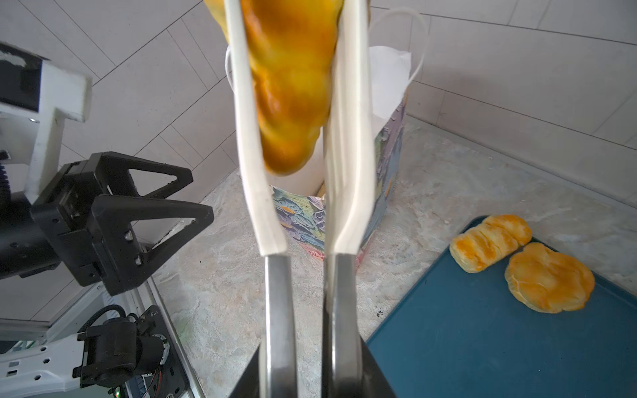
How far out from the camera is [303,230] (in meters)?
0.327

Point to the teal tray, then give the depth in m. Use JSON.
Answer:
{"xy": [483, 344], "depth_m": 0.331}

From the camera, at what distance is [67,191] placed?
167 millimetres

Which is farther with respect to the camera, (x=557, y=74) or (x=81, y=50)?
(x=81, y=50)

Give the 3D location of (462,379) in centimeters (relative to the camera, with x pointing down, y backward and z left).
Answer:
(22.1, -32.1, -22.6)

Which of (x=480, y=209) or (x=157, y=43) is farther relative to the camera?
(x=157, y=43)

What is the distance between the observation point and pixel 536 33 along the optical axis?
322 mm

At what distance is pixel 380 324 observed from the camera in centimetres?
37.5

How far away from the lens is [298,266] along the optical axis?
47.3 cm

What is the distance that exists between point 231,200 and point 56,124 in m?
0.454

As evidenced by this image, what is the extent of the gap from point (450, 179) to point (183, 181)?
19.04 inches

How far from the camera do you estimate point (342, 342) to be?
64mm

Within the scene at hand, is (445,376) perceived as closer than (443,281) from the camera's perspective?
Yes

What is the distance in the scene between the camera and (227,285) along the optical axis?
502 millimetres

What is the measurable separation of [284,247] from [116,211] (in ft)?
0.518

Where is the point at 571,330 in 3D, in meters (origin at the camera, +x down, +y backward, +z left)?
(0.150, -0.312, -0.371)

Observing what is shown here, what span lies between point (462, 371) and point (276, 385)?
1.298 feet

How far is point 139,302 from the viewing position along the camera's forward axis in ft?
1.795

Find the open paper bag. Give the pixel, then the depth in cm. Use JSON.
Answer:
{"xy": [303, 217], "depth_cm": 28.2}

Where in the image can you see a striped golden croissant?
(293, 86)
